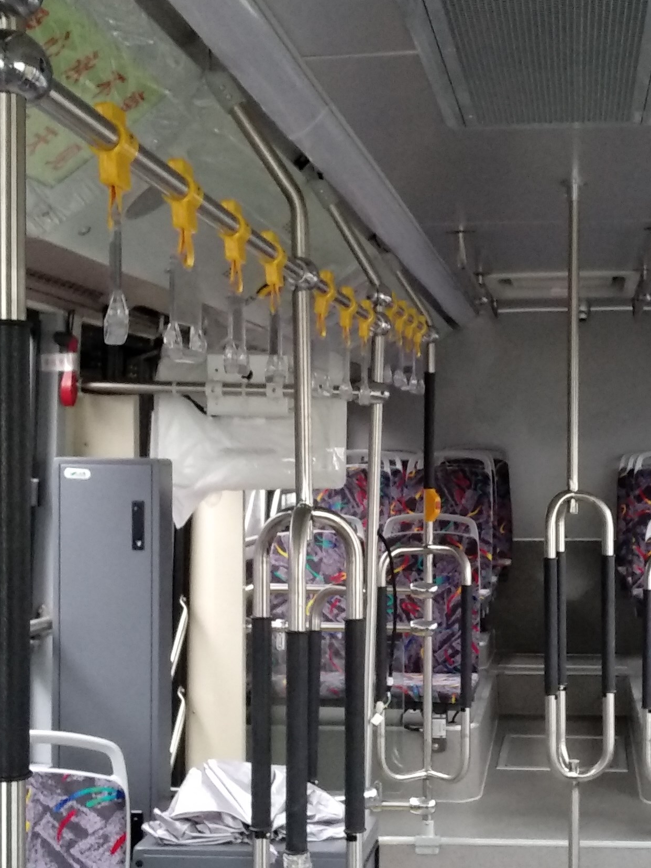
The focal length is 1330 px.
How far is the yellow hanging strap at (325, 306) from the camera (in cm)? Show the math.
Endpoints: (328, 269), (322, 335)
Actual size ≈ 13.5 cm
Size in pixels = √((328 - 322)² + (335 - 269)²) = 66 px
Depth = focal length × actual size / size in pixels = 1330 × 13.5 / 66 = 272.0 cm
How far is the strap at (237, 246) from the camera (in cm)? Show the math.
Endpoints: (234, 199), (234, 293)
Actual size ≈ 14.0 cm
Size in pixels = 293 - 199 = 94 px
Depth = focal length × actual size / size in pixels = 1330 × 14.0 / 94 = 198.1 cm
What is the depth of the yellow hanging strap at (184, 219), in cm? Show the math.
Endpoints: (190, 163), (182, 265)
Actual size ≈ 13.2 cm
Size in pixels = √((190 - 182)² + (265 - 163)²) = 102 px
Depth = focal length × actual size / size in pixels = 1330 × 13.2 / 102 = 172.1 cm
